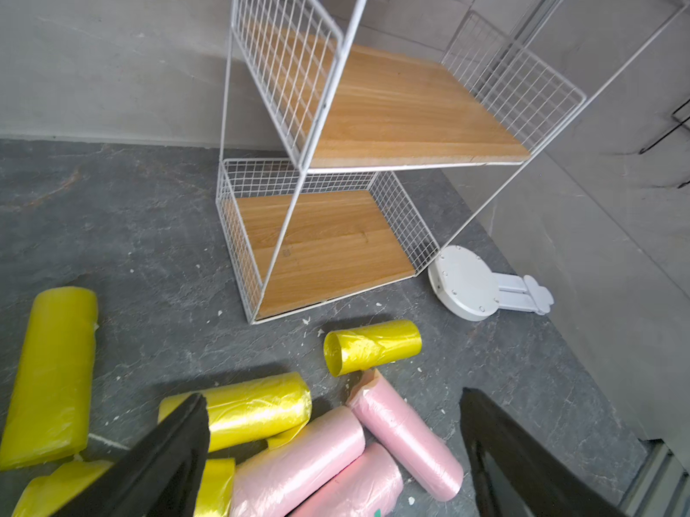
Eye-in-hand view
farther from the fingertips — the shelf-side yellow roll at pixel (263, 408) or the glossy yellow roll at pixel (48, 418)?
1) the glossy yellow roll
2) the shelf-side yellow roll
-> 1
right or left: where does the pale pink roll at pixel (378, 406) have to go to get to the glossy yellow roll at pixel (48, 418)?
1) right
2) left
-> 2
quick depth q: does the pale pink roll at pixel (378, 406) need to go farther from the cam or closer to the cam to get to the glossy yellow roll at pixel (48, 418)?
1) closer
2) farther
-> 1
